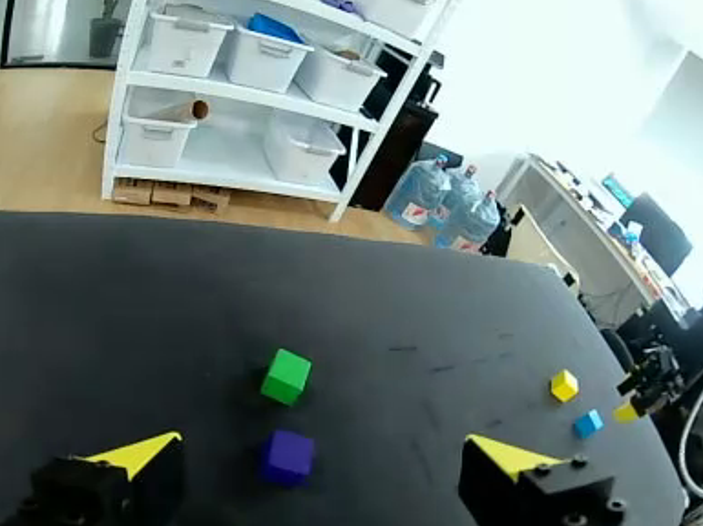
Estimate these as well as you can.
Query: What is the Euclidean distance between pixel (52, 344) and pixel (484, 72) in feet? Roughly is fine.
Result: About 9 feet.
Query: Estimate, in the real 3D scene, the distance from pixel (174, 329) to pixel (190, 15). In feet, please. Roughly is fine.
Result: About 4 feet.
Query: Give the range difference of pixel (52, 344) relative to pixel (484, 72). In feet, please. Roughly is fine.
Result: About -7 feet.
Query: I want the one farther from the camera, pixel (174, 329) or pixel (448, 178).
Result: Pixel (448, 178).
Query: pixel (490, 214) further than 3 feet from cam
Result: Yes.
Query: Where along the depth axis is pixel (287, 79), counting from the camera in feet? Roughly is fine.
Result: About 5 feet.
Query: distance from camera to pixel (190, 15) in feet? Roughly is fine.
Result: About 4 feet.
